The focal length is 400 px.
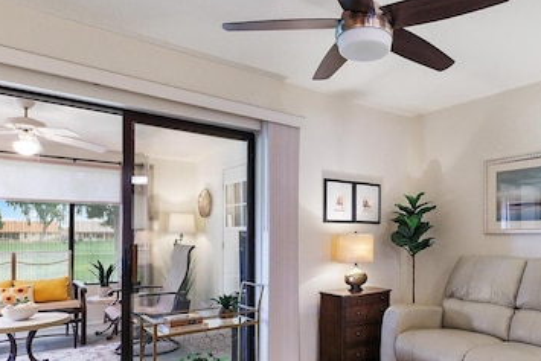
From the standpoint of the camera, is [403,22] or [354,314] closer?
[403,22]

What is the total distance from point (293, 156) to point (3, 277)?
3988 mm

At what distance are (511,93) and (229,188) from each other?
2720mm

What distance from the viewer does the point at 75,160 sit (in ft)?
19.8

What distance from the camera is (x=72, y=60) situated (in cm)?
301

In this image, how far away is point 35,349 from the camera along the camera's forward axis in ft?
16.4

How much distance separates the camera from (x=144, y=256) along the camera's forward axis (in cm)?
330

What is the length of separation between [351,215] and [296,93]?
49.4 inches

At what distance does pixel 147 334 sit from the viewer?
10.6 ft

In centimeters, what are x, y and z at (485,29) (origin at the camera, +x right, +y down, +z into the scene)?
(142, -100, 258)

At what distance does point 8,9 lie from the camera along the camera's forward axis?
2903 millimetres

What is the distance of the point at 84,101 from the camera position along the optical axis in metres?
3.13

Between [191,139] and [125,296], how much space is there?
4.33 ft

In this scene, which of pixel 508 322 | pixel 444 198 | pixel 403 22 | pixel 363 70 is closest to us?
pixel 403 22

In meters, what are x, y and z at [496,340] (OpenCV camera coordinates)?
(1.68, 1.19, 2.62)

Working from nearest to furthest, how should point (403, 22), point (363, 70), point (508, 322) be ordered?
point (403, 22) → point (508, 322) → point (363, 70)

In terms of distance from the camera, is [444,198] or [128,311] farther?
[444,198]

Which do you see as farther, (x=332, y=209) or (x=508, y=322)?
(x=332, y=209)

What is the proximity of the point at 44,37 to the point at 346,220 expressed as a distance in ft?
8.54

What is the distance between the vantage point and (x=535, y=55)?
2.85 metres

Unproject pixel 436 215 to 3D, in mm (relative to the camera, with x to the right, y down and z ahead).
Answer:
(1815, 372, 4124)

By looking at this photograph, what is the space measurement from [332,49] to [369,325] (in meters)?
2.39

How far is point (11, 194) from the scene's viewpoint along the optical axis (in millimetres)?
5711
